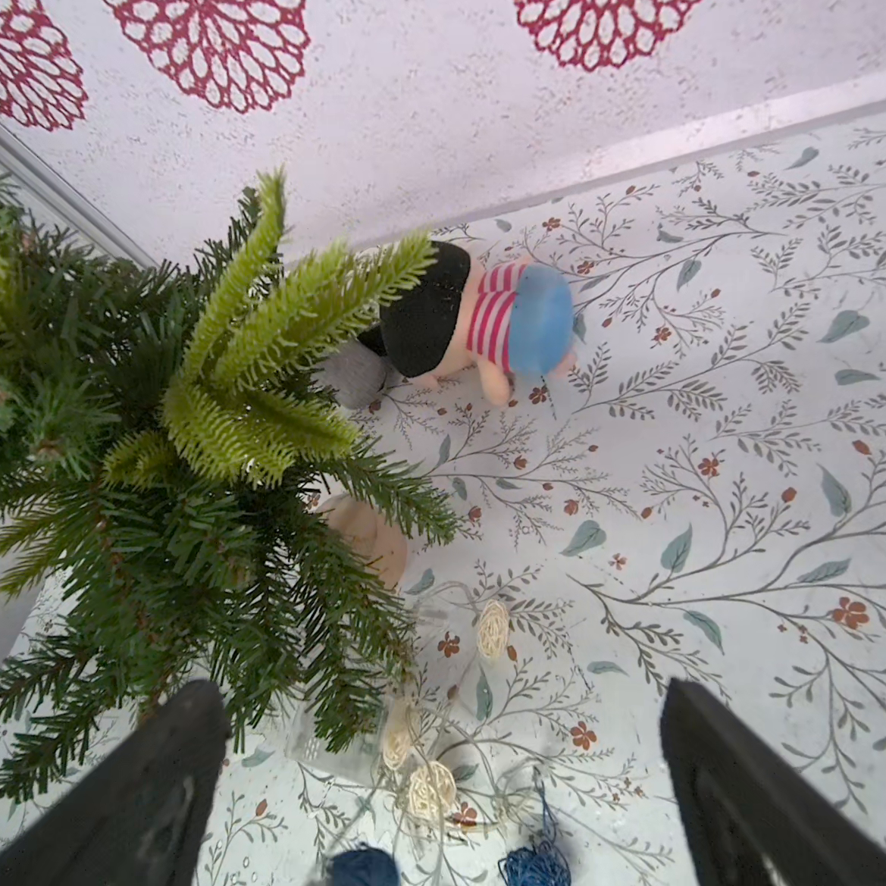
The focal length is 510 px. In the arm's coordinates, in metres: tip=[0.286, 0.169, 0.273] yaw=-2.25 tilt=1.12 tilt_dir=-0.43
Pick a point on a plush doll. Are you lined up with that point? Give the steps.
Plush doll: at (478, 317)
Where the gripper would land, going straight down: (657, 772)
Gap right in the picture ≈ -0.065 m
Gap up in the picture ≈ 0.293 m
Picture right, in the arm's axes = (cos(yaw), sin(yaw)) = (cos(-2.25), sin(-2.25)) = (-0.628, -0.778)
Picture up, in the arm's axes = (-sin(yaw), cos(yaw)) = (0.778, -0.628)
Move = gap right × picture right + gap up × picture up = -0.065 × (-0.628, -0.778) + 0.293 × (0.778, -0.628) = (0.269, -0.133) m
Goal = tip + move = (0.286, 0.169) + (0.269, -0.133) = (0.555, 0.036) m
Length of the move = √(0.269² + (-0.133)²) = 0.300 m
Lined up (within 0.02 m)? 0.300 ≥ 0.02, so no
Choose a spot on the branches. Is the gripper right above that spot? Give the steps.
Branches: at (99, 419)
Where the gripper would land, going straight down: (657, 772)
Gap right in the picture ≈ -0.139 m
Gap up in the picture ≈ 0.097 m
Picture right, in the arm's axes = (cos(yaw), sin(yaw)) = (cos(-2.25), sin(-2.25)) = (-0.628, -0.778)
Picture up, in the arm's axes = (-sin(yaw), cos(yaw)) = (0.778, -0.628)
Move = gap right × picture right + gap up × picture up = -0.139 × (-0.628, -0.778) + 0.097 × (0.778, -0.628) = (0.163, 0.047) m
Goal = tip + move = (0.286, 0.169) + (0.163, 0.047) = (0.449, 0.216) m
Length of the move = √(0.163² + 0.047²) = 0.170 m
Lined up (within 0.02 m)? 0.170 ≥ 0.02, so no
